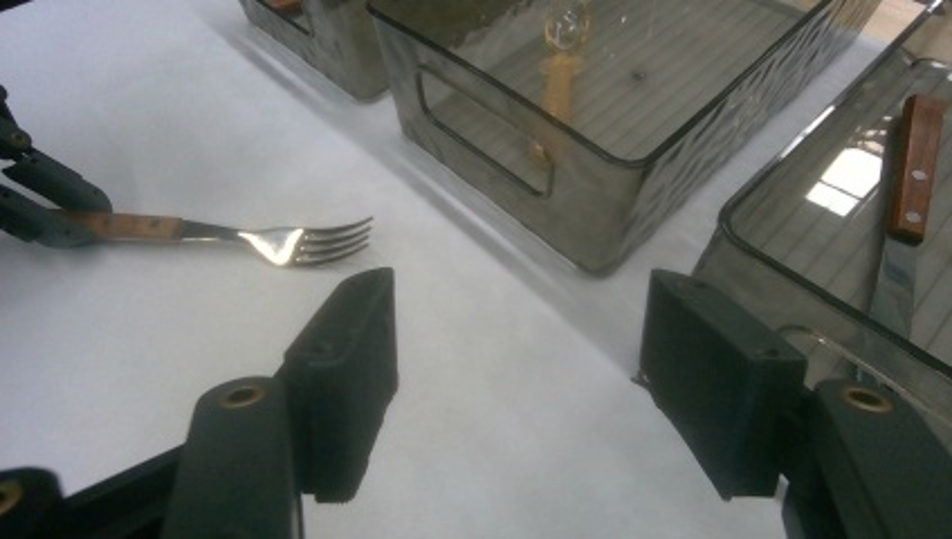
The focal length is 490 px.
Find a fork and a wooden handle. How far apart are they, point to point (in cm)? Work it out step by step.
Fork: pixel (288, 245), depth: about 24.5 cm
Wooden handle: pixel (923, 111), depth: about 24.6 cm
Difference across the image: about 32.8 cm
Depth difference = 24.6 - 24.5 = 0.1 cm
Straight-line distance = sqrt(difference across the image^2 + depth difference^2) = sqrt(32.8^2 + 0.1^2) = 32.8 cm
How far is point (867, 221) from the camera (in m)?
0.231
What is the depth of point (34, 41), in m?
0.360
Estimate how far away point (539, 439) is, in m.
0.191
